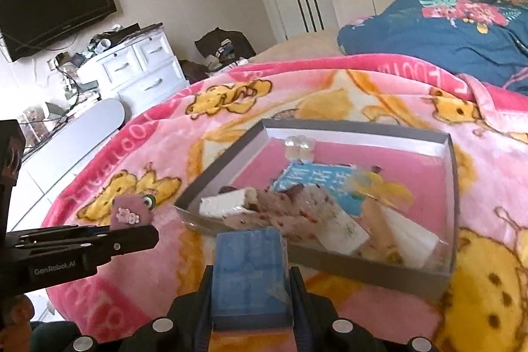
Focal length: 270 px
the small translucent blue box camera depth (centimeters) = 9.6
object width the small translucent blue box (centimeters) = 2.9
